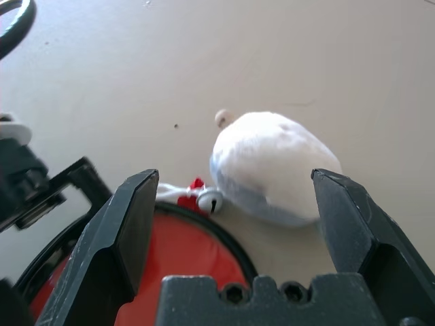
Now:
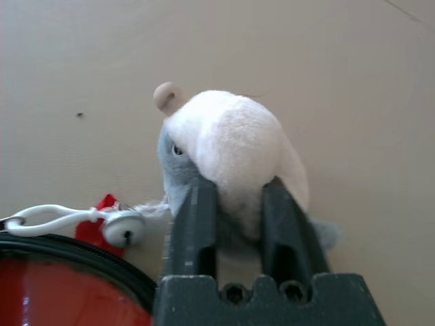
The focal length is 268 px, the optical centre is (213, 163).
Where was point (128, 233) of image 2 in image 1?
[213, 201]
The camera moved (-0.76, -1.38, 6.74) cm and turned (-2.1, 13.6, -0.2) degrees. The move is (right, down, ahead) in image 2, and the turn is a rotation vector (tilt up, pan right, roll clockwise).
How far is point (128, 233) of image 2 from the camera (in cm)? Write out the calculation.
In image 1: (213, 201)
Lens distortion: small
Corrected for the turn = (213, 201) rotated by (2.1, -13.6, 0.2) degrees = (148, 192)
Parallax in y = 192 − 233 = -41 px
Pixels from centre = 192 − 163 = 29 px
Depth = (focal length × move down − pixels from centre × move ahead) / parallax = (268 × (-1.38) − 29 × 6.74) / (-41) = (-369.84 − 195.46) / (-41) = -565.3 / (-41) = 13.8 cm
